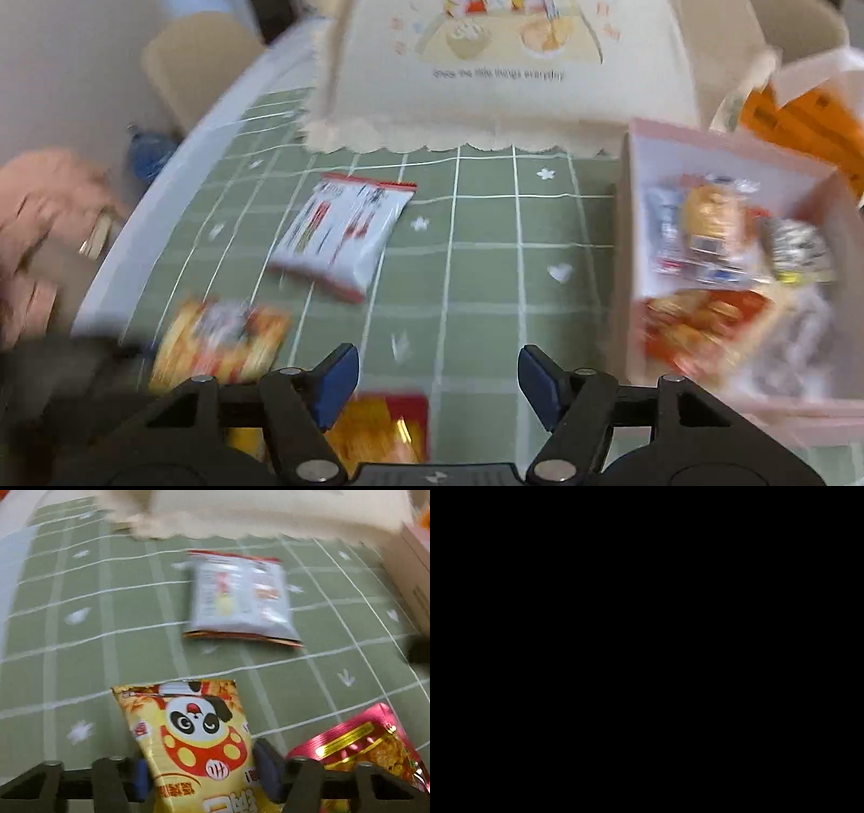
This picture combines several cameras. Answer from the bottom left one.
How much jaw opening does the white packet near x=240, y=597 require? [cm] Number only.
Answer: 8.0
Depth to the white packet near x=240, y=597, please. [cm] Number only.
Answer: 22.5
